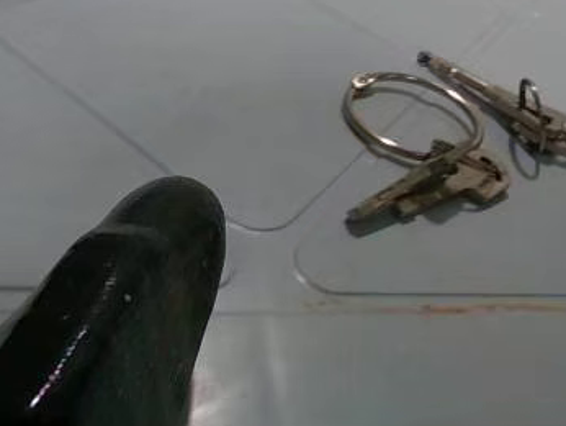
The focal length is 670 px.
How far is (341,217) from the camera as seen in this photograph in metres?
0.15

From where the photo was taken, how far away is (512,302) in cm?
13.9

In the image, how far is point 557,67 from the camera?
0.24 metres

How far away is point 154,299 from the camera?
0.08 metres

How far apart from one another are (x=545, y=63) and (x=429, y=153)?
0.10 m

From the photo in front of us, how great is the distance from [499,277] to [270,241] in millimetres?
52

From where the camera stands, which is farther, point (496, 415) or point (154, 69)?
point (154, 69)

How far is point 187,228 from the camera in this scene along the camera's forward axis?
0.292ft

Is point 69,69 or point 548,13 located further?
point 548,13

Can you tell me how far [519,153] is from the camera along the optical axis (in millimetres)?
188

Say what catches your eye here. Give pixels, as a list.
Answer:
- bare split ring [414,117]

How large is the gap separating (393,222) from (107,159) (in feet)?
0.21

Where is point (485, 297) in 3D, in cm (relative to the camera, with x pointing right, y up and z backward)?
(4.3, -1.8, -14.0)

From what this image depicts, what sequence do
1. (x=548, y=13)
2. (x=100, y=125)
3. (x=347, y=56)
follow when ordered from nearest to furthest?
1. (x=100, y=125)
2. (x=347, y=56)
3. (x=548, y=13)

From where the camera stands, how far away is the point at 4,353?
0.218ft

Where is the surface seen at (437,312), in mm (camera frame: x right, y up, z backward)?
(32, -20, -134)

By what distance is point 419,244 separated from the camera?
5.86 inches
